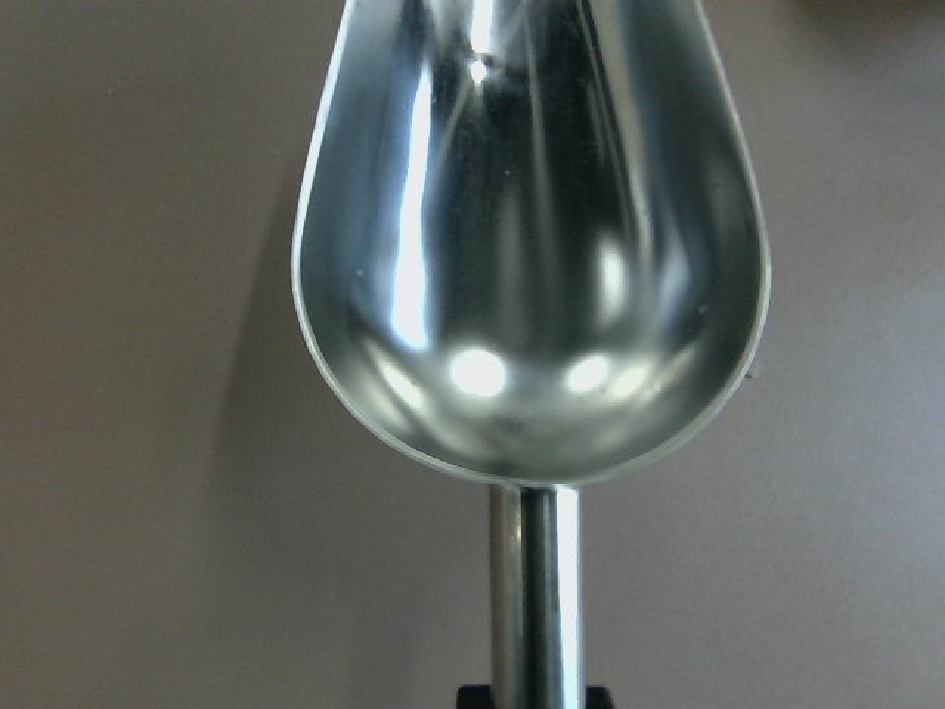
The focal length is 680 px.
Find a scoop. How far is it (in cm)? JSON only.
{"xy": [529, 251], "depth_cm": 13.7}
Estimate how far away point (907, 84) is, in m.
0.257
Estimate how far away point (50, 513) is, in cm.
20.2
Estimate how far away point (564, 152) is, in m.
0.141
